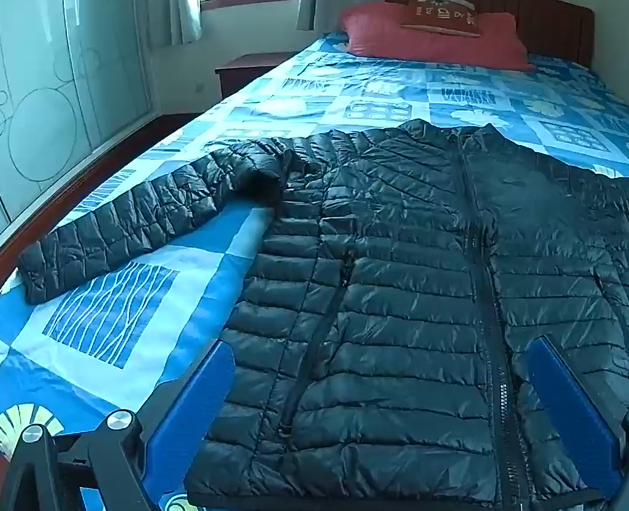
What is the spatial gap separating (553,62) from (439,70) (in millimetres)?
723

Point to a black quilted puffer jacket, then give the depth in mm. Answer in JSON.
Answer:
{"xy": [409, 295], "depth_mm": 344}

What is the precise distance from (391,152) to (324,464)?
0.493m

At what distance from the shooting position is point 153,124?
2.323 m

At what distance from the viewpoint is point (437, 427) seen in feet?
0.746

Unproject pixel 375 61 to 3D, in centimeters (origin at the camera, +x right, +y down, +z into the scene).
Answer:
(20.9, -74.8, 125.1)

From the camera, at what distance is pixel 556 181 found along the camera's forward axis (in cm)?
50.4

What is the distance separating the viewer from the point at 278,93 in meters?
0.947

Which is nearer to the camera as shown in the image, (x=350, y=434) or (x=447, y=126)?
(x=350, y=434)

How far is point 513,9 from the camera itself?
129.5 cm

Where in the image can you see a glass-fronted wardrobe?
(21, 80)

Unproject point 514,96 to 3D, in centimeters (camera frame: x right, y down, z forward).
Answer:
(58.0, -48.0, 89.5)

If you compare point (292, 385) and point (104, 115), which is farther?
point (104, 115)

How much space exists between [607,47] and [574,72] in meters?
0.246

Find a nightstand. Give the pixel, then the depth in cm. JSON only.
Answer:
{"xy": [247, 71], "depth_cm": 167.9}

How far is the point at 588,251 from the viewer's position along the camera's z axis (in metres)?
0.366

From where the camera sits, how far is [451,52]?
1.220 meters

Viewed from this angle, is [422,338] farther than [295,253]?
No

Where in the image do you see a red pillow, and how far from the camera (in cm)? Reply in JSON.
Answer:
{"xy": [426, 38], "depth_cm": 125.1}

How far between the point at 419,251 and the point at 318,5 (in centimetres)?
170.9

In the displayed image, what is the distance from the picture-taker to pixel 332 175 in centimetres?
52.4

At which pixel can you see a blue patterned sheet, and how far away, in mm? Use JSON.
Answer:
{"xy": [110, 313], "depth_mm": 375}
